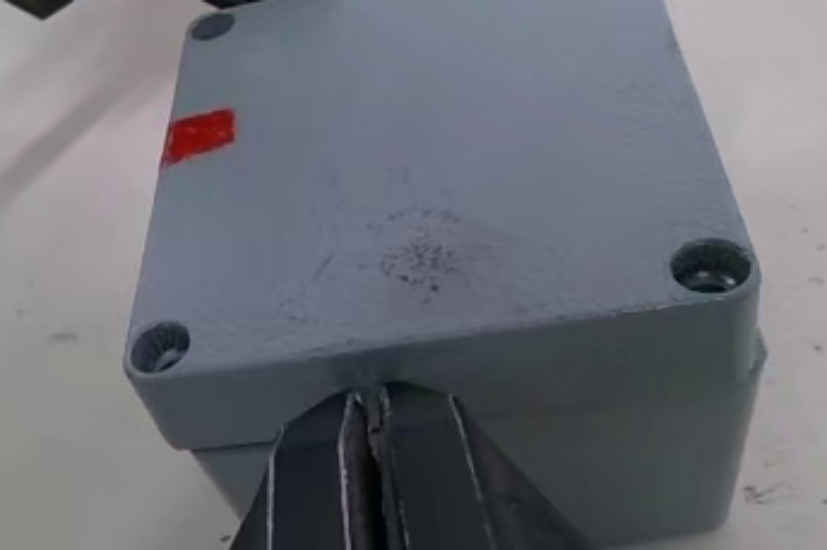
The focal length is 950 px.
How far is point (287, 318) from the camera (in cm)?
10.2
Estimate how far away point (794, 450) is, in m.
0.144
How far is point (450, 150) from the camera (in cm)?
11.3
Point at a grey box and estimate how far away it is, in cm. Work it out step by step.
Position in the image: (443, 176)
Endpoints: (132, 332), (738, 211)
Size in pixels = sqrt((738 - 132)^2 + (332 - 211)^2) = 618 px
Physical size ≈ 6.5 cm
Depth = focal length * physical size / size in pixels = 950 * 6.5 / 618 = 10.0 cm
